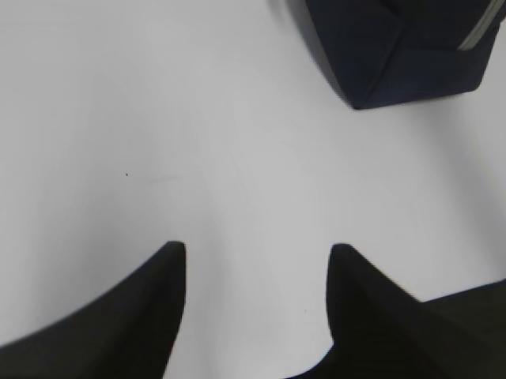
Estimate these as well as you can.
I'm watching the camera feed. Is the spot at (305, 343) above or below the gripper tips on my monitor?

Below

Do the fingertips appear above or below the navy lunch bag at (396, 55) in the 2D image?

Below

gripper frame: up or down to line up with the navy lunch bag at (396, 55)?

Up

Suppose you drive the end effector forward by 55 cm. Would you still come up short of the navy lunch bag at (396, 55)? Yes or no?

No

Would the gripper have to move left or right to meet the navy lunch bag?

Right

